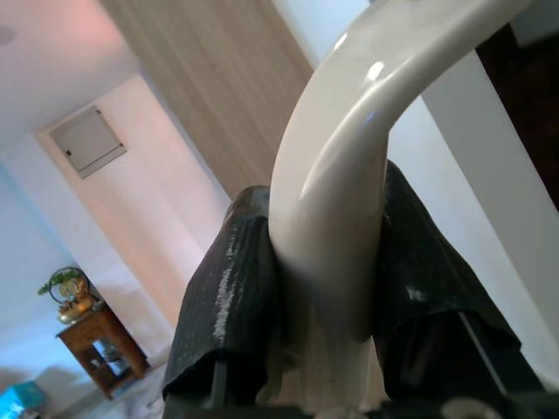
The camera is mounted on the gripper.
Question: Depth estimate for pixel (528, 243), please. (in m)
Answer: 0.761 m.

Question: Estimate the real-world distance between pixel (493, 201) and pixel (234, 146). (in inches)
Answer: 26.2 in.

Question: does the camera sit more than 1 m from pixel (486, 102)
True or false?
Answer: False.

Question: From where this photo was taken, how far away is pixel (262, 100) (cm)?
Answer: 101.9 cm.

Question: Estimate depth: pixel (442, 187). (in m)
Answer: 0.803 m.

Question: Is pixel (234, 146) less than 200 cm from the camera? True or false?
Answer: True.

